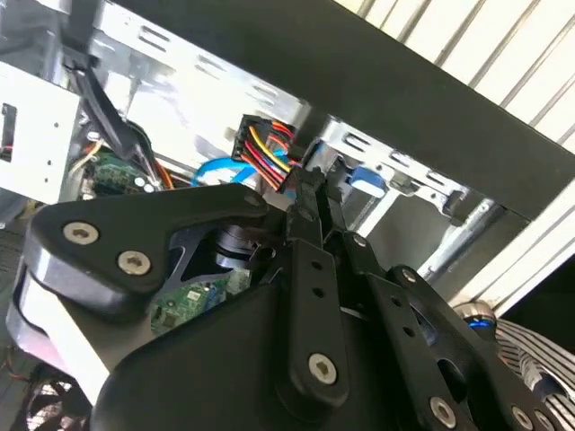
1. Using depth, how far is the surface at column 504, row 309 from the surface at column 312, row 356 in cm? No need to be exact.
51
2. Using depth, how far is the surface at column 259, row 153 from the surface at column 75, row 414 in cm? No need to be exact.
33
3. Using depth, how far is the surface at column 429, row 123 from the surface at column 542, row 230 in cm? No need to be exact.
35
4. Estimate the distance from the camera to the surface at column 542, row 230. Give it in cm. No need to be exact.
41
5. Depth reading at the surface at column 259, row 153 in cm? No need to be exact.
18
